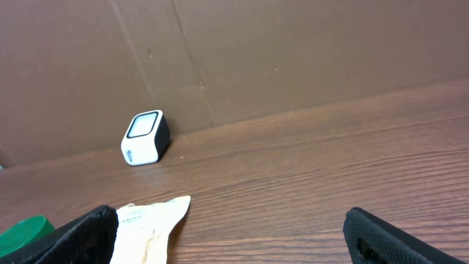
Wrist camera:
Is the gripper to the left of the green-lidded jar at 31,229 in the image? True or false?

False.

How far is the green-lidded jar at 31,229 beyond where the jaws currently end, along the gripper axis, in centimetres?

~14.5cm.

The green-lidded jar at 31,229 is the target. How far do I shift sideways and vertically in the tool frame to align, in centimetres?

25.5cm left; 16.6cm down.

